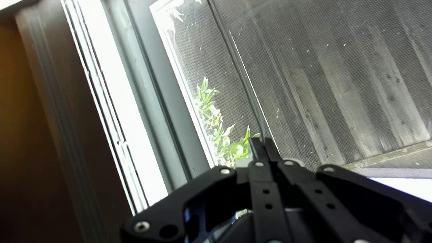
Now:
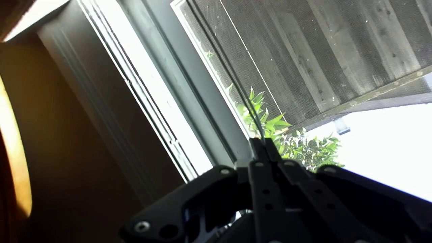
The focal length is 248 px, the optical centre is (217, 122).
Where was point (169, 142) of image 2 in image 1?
[116, 143]
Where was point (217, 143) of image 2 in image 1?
[173, 155]
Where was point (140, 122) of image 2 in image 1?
[91, 116]
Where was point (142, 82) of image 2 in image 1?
[102, 75]
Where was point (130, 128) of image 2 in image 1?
[80, 121]
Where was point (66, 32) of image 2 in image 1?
[42, 19]
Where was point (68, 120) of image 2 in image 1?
[22, 107]
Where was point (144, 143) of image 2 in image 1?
[90, 141]
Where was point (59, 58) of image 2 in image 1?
[29, 42]
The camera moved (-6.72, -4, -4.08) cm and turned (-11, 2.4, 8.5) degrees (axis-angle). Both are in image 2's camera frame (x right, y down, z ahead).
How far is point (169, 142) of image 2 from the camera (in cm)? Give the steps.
In image 1: (116, 143)
Lens distortion: small
Without the rotation = (116, 143) rotated by (11, -2.4, -8.5) degrees = (105, 111)
Parallax in x = 105 - 169 = -64 px
Pixels from centre = 105 - 217 = -112 px
Depth = (focal length * move right - pixels from centre * move ahead) / parallax = (248 * (-6.72) - (-112) * (-4.08)) / (-64) = (-1666.56 - 456.96) / (-64) = -2123.52 / (-64) = 33.2 cm
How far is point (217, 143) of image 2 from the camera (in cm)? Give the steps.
In image 1: (173, 155)
Lens distortion: small
Without the rotation = (173, 155) rotated by (11, -2.4, -8.5) degrees = (165, 114)
Parallax in x = 165 - 217 = -52 px
Pixels from centre = 165 - 217 = -52 px
Depth = (focal length * move right - pixels from centre * move ahead) / parallax = (248 * (-6.72) - (-52) * (-4.08)) / (-52) = (-1666.56 - 212.16) / (-52) = -1878.72 / (-52) = 36.1 cm
